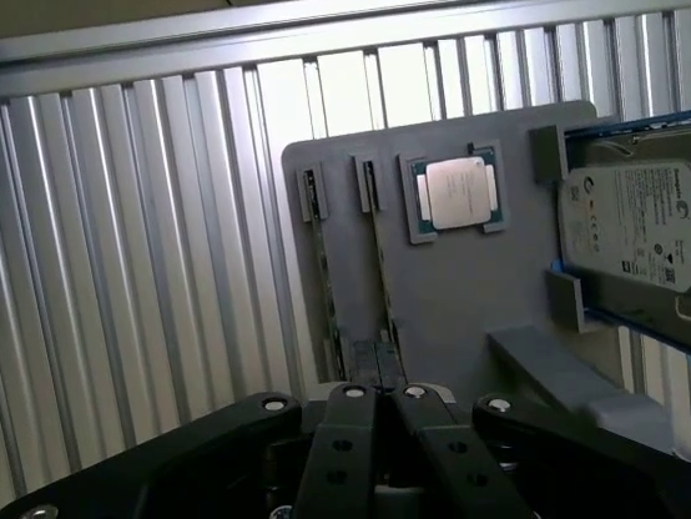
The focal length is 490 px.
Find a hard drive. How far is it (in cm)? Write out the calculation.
Position in the image: (649, 191)
Endpoints: (647, 121), (647, 332)
Size in pixels = 332 - 121 = 211 px
True size ≈ 10.6 cm
Distance from the camera = focal length · true size / size in pixels = 490 · 10.6 / 211 = 24.6 cm
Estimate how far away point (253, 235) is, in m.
0.32
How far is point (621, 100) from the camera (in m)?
0.33
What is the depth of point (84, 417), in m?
0.33
